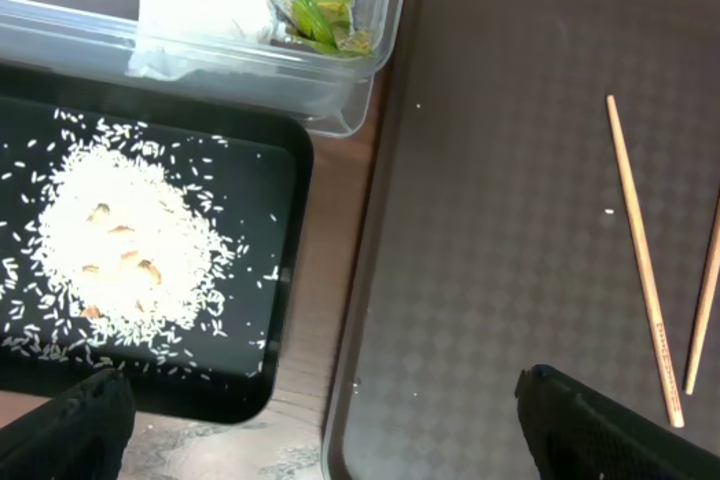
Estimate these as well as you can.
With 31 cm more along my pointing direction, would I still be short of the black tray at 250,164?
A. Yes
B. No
B

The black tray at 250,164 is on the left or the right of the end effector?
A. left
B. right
A

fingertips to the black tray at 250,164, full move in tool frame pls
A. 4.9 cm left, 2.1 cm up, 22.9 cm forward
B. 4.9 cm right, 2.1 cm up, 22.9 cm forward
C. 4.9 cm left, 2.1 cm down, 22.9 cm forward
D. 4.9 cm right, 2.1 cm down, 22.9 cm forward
C

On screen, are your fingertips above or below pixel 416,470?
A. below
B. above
B

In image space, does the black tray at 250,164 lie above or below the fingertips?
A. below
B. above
B

